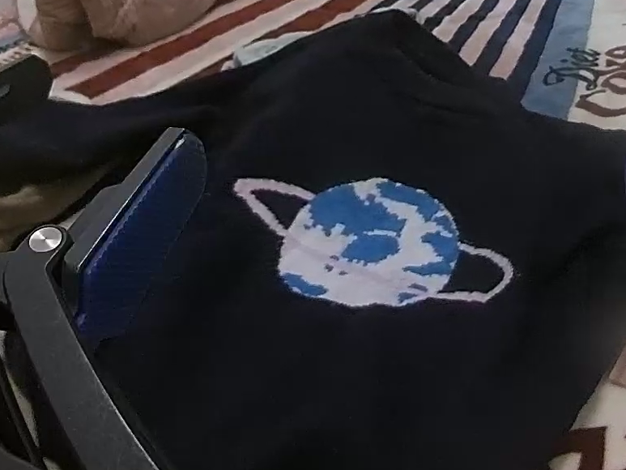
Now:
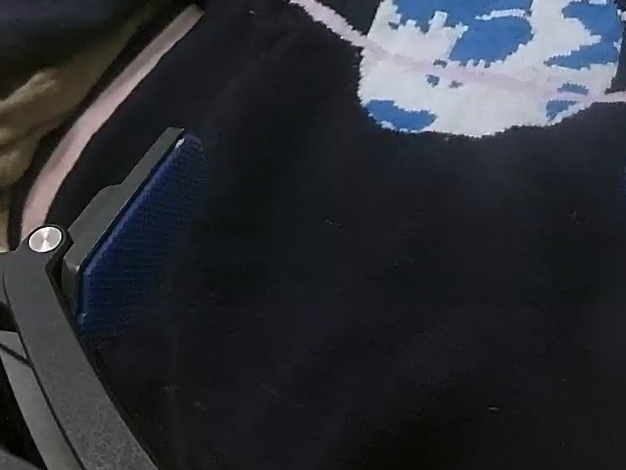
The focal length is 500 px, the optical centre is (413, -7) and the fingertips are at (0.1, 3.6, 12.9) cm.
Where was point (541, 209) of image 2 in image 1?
[384, 351]
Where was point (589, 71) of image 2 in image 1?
[430, 278]
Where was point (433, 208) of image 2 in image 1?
[318, 342]
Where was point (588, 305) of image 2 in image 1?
[403, 406]
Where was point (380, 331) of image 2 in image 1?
[277, 405]
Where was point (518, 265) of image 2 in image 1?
[365, 380]
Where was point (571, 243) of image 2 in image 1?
[398, 372]
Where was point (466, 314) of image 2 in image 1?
[331, 403]
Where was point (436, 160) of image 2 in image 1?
[324, 315]
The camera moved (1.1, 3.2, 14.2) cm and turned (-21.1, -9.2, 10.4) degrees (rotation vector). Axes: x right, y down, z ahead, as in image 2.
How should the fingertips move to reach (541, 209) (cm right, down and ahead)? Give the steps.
In image 1: (384, 351)
Lens distortion: too large to triangulate
Depth by eye ≈ 17.3 cm
Right of the camera ≈ 4.9 cm
Down from the camera ≈ 8.2 cm
Offset = (right, down, depth) − fingertips = (4.9, 8.2, 17.3) − (0.1, 3.6, 12.9) = (4.8, 4.6, 4.4) cm
Between the fingers? no
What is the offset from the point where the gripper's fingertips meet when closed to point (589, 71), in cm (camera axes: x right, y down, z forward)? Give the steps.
In image 1: (430, 278)
Lens distortion: large, but it has little effect on this depth
With the camera's turn undone = (430, 278) rotated by (21.1, 9.2, -10.4) degrees = (536, 59)
Shift in x = 536 − 589 = -53 px
Pixels from centre = 536 − 413 = 123 px
Depth = (focal length × move right − pixels from centre × move ahead) ÷ shift = (500 × 1.1 − 123 × 14.2) ÷ (-53) = (550 − 1746.6) ÷ (-53) = -1196.6 ÷ (-53) = 22.6 cm
Right of the camera ≈ 8.4 cm
Down from the camera ≈ 3.7 cm
Offset = (right, down, depth) − fingertips = (8.4, 3.7, 22.6) − (0.1, 3.6, 12.9) = (8.3, 0.1, 9.7) cm
Between the fingers? no
